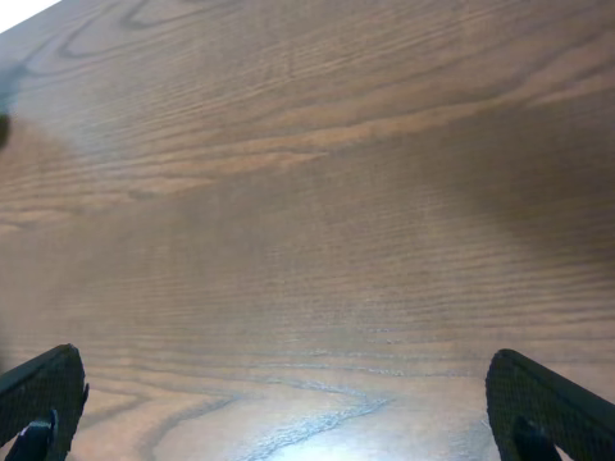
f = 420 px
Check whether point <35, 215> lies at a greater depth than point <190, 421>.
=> yes
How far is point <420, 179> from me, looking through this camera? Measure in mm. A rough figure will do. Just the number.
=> 295
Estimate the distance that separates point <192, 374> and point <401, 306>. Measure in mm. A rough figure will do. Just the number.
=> 169
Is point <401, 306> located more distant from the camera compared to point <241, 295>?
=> no
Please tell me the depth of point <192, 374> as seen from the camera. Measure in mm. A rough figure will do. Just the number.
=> 319
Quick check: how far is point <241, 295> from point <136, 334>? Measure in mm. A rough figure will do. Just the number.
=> 108
